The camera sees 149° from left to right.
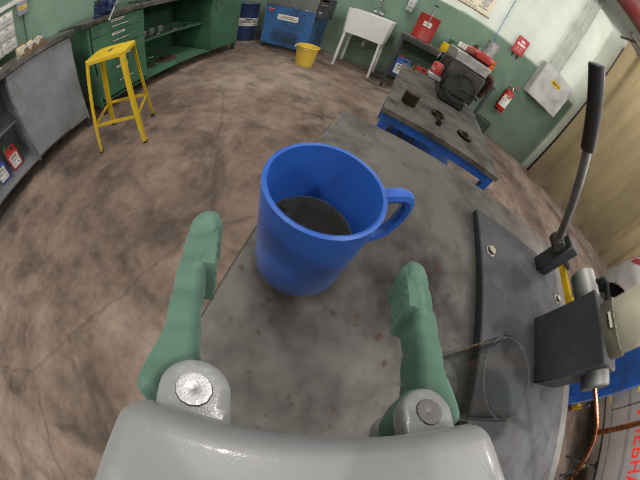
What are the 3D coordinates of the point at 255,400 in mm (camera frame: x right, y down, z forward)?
(-49, 122, 155)

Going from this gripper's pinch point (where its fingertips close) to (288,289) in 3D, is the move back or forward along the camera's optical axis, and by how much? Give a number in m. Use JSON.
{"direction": "forward", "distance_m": 0.056}

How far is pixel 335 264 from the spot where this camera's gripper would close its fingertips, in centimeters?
2.5

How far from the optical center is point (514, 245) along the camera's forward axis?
321 mm

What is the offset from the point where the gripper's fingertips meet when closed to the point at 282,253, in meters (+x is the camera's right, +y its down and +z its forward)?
(-0.019, -0.002, 0.014)

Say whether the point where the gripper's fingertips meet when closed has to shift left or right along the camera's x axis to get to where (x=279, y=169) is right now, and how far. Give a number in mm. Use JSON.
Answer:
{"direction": "left", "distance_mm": 24}

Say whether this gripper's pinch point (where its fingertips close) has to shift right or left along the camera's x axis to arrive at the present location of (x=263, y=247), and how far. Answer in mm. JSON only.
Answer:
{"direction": "left", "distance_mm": 35}

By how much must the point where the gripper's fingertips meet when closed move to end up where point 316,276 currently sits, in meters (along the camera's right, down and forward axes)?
(0.002, 0.014, 0.031)

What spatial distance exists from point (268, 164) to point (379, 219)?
0.07 meters

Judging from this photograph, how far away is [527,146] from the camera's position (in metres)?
2.76

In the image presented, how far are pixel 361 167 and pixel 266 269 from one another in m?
0.10

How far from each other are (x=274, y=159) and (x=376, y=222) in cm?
7.3

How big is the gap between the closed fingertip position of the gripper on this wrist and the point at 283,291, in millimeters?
76

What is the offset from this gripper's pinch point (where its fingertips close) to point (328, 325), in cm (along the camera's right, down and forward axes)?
(1.2, 6.3, 6.6)

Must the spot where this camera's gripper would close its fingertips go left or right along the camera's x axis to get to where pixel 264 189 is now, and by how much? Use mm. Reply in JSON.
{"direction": "left", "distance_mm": 26}

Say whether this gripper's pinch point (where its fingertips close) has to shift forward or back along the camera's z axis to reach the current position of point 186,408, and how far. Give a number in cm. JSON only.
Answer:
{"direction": "back", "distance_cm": 9.6}

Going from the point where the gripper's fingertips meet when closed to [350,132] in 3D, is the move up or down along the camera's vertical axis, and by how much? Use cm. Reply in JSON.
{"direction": "up", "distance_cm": 18.2}

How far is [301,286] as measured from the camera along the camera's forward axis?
0.599 feet

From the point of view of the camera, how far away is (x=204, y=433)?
29 millimetres

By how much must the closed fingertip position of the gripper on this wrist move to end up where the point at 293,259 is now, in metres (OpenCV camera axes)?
(-0.012, 0.001, 0.013)
